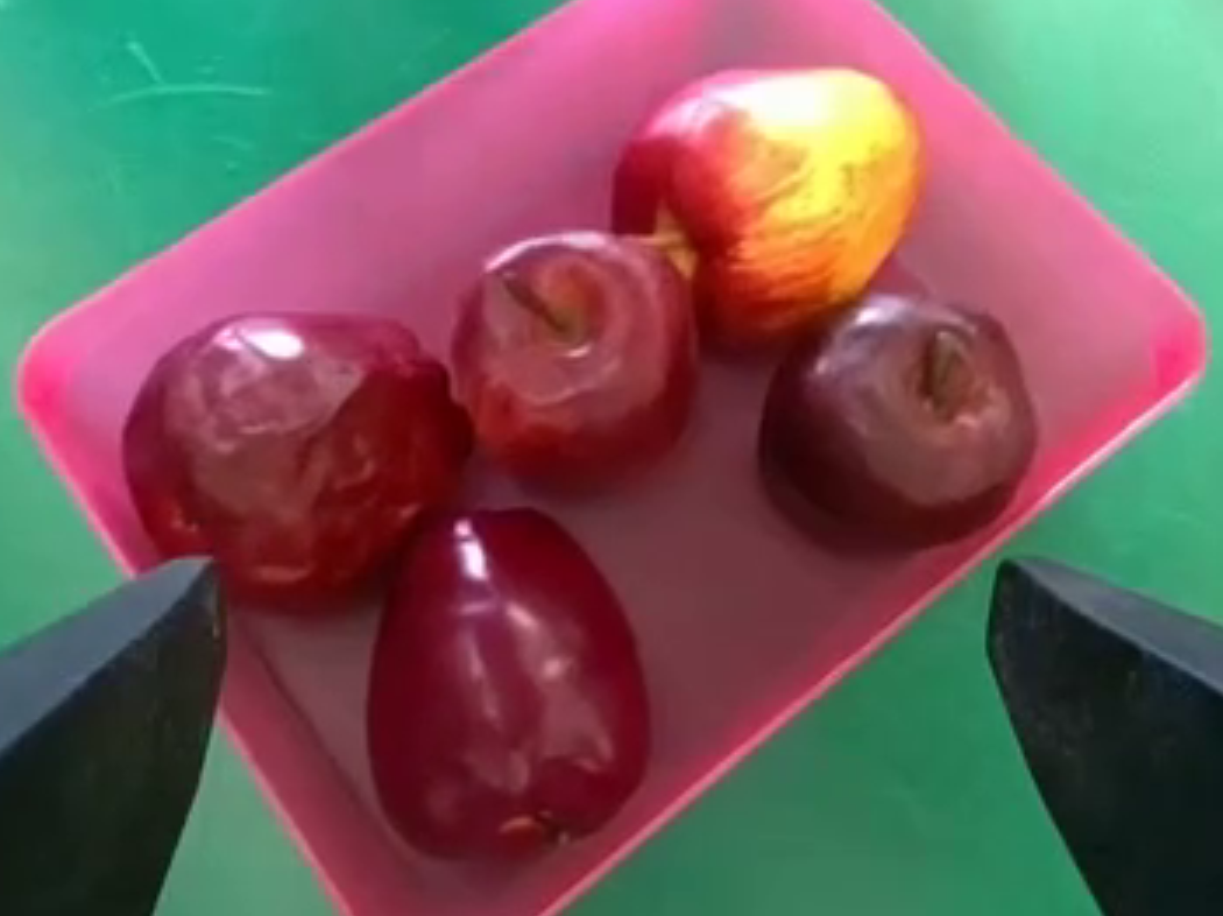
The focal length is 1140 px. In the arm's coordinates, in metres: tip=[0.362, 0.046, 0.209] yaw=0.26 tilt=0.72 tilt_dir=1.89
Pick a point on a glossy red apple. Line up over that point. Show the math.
Glossy red apple: pixel (578, 326)
Spot straight below the gripper: (614, 767)
Gap right in the picture ~ -0.007 m
Gap up in the picture ~ 0.102 m
Picture right, in the arm's axes = (cos(yaw), sin(yaw)) = (cos(0.26), sin(0.26)) = (0.966, 0.257)
Picture up, in the arm's axes = (-sin(yaw), cos(yaw)) = (-0.257, 0.966)
Move = gap right * picture right + gap up * picture up = -0.007 * (0.966, 0.257) + 0.102 * (-0.257, 0.966) = (-0.033, 0.097) m
Goal = tip + move = (0.362, 0.046) + (-0.033, 0.097) = (0.329, 0.143) m
Length of the move = sqrt((-0.033)**2 + 0.097**2) = 0.102 m
Already lined up (within 0.02 m)? 0.102 >= 0.02, so no
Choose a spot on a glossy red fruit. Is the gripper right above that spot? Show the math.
Glossy red fruit: pixel (508, 707)
Spot straight below the gripper: (614, 767)
Gap right in the picture ~ -0.024 m
Gap up in the picture ~ 0.012 m
Picture right, in the arm's axes = (cos(yaw), sin(yaw)) = (cos(0.26), sin(0.26)) = (0.966, 0.257)
Picture up, in the arm's axes = (-sin(yaw), cos(yaw)) = (-0.257, 0.966)
Move = gap right * picture right + gap up * picture up = -0.024 * (0.966, 0.257) + 0.012 * (-0.257, 0.966) = (-0.026, 0.005) m
Goal = tip + move = (0.362, 0.046) + (-0.026, 0.005) = (0.336, 0.051) m
Length of the move = sqrt((-0.026)**2 + 0.005**2) = 0.026 m
Lined up (within 0.02 m)? 0.026 >= 0.02, so no
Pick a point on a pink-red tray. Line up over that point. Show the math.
Pink-red tray: pixel (476, 169)
Spot straight below the gripper: (614, 767)
Gap right in the picture ~ -0.037 m
Gap up in the picture ~ 0.175 m
Picture right, in the arm's axes = (cos(yaw), sin(yaw)) = (cos(0.26), sin(0.26)) = (0.966, 0.257)
Picture up, in the arm's axes = (-sin(yaw), cos(yaw)) = (-0.257, 0.966)
Move = gap right * picture right + gap up * picture up = -0.037 * (0.966, 0.257) + 0.175 * (-0.257, 0.966) = (-0.081, 0.160) m
Goal = tip + move = (0.362, 0.046) + (-0.081, 0.160) = (0.281, 0.206) m
Length of the move = sqrt((-0.081)**2 + 0.160**2) = 0.179 m
Already lined up (within 0.02 m)? 0.179 >= 0.02, so no
